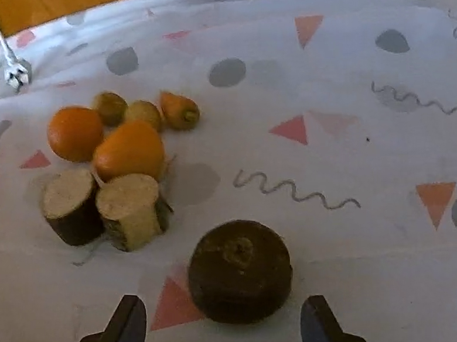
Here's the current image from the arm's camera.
<question>Where the patterned cloth @ (436, 103) is the reference, is the dark round fruit @ (239, 270) right or left of it in the photo?
Options: right | left</question>
<answer>left</answer>
<question>Tell me: is the dark round fruit @ (239, 270) closer to or farther from the camera than the patterned cloth @ (436, 103)?
Options: closer | farther</question>
<answer>closer</answer>
<question>Would the dark round fruit @ (239, 270) turn out narrow enough for fingers spreading to 20 millimetres?
Options: Yes | No</question>
<answer>No</answer>
